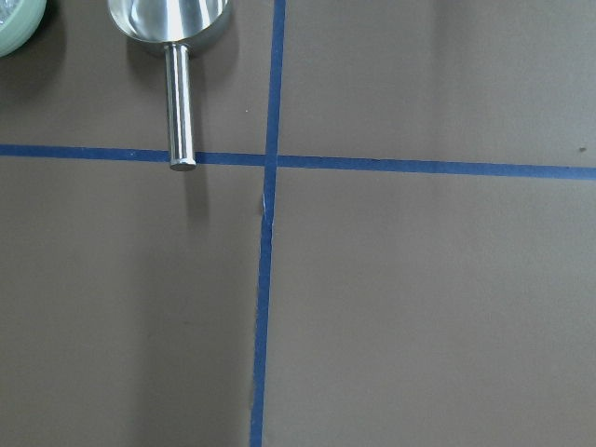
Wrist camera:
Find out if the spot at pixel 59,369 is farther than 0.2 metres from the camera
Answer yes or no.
yes
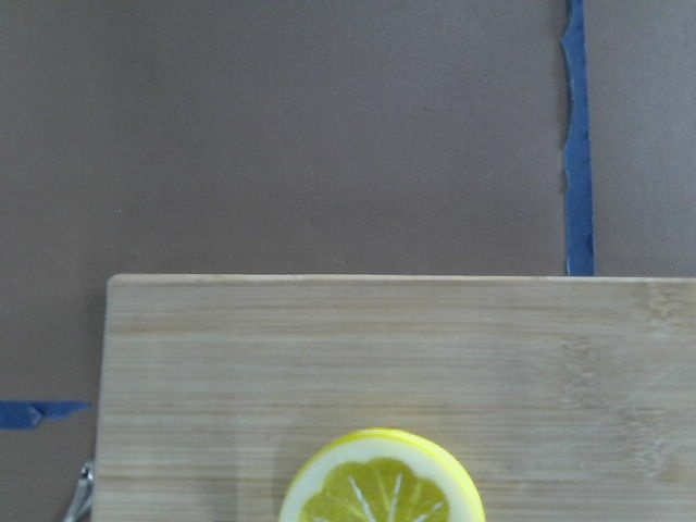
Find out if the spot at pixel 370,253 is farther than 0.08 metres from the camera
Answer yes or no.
yes
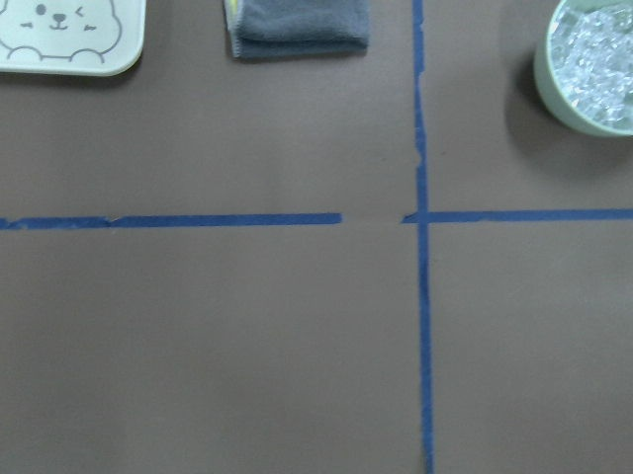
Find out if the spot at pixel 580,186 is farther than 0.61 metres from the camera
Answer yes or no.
no
